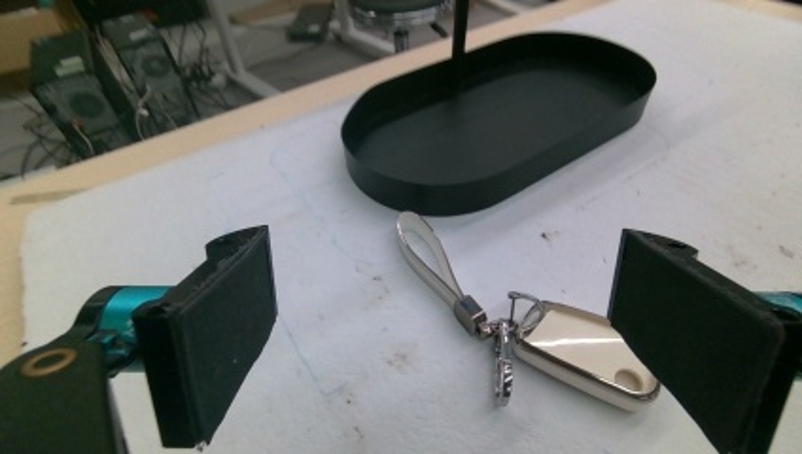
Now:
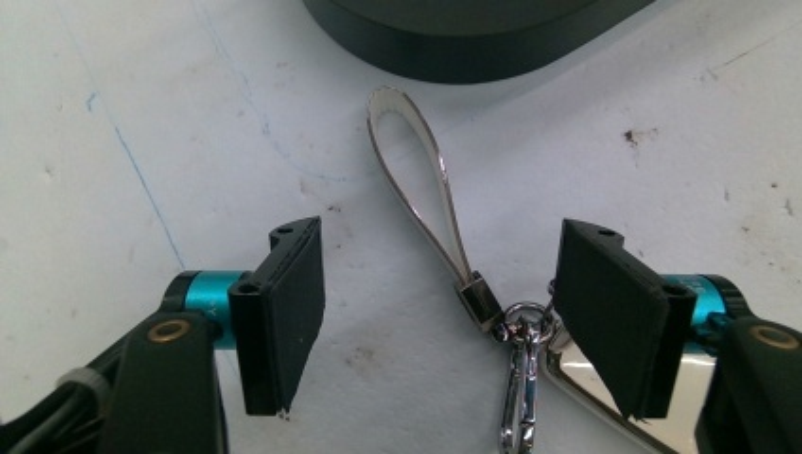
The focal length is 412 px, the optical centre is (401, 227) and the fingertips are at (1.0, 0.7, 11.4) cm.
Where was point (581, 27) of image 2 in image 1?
[511, 183]
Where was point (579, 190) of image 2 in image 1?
[521, 262]
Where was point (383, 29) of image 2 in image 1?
[402, 185]
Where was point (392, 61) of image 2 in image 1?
[409, 203]
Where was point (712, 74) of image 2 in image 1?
[581, 207]
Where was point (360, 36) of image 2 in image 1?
[389, 192]
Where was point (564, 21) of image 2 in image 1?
[503, 178]
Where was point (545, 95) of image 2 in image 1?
[494, 220]
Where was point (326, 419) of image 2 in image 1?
[376, 400]
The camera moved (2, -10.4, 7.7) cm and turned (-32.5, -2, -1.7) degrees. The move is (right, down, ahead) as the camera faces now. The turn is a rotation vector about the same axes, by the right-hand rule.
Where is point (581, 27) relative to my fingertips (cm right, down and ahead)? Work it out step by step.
Same point in image 1: (511, 183)
Lens distortion: small
Without the rotation = (511, 183) rotated by (32.5, 2, 1.7) degrees = (565, -99)
Disparity in y = -99 - 27 = -126 px
Pixels from centre = -99 - 227 = -326 px
Depth = (focal length · move down - pixels from centre · move ahead) / disparity = (412 · (-10.4) - (-326) · 7.7) / (-126) = (-4284.8 - (-2510.2)) / (-126) = -1774.6 / (-126) = 14.1 cm
Right of the camera = (x - centre x) · depth / focal length = (581 - 401) · 14.1 / 412 = 6.2 cm
Down from the camera = (y - centre y) · depth / focal length = (27 - 227) · 14.1 / 412 = -6.8 cm
Offset = (right, down, depth) - fingertips = (6.2, -6.8, 14.1) - (1.0, 0.7, 11.4) = (5.2, -7.5, 2.7) cm
Between the fingers? no
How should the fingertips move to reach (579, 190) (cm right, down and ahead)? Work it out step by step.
Same point in image 1: (521, 262)
Lens distortion: small
Without the rotation = (521, 262) rotated by (32.5, 2, 1.7) degrees = (556, 15)
Disparity in y = 15 - 190 = -175 px
Pixels from centre = 15 - 227 = -212 px
Depth = (focal length · move down - pixels from centre · move ahead) / disparity = (412 · (-10.4) - (-212) · 7.7) / (-175) = (-4284.8 - (-1632.4)) / (-175) = -2652.4 / (-175) = 15.2 cm
Right of the camera = (x - centre x) · depth / focal length = (579 - 401) · 15.2 / 412 = 6.6 cm
Down from the camera = (y - centre y) · depth / focal length = (190 - 227) · 15.2 / 412 = -1.4 cm
Offset = (right, down, depth) - fingertips = (6.6, -1.4, 15.2) - (1.0, 0.7, 11.4) = (5.6, -2.1, 3.8) cm
Between the fingers? no
